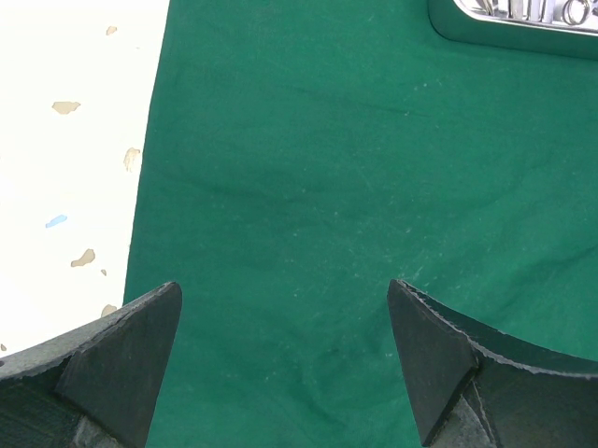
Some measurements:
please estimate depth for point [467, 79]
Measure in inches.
12 in

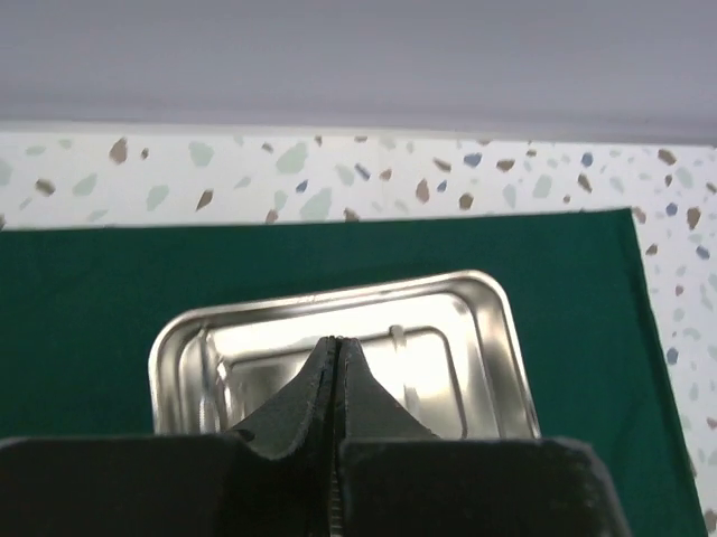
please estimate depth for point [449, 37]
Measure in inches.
12 in

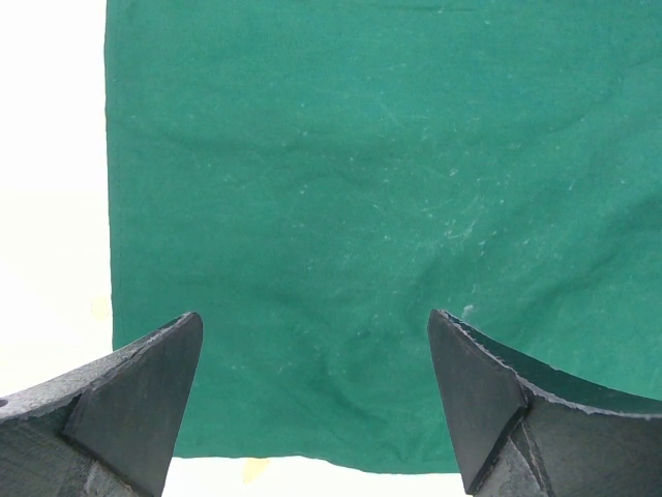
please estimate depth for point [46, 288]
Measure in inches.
10 in

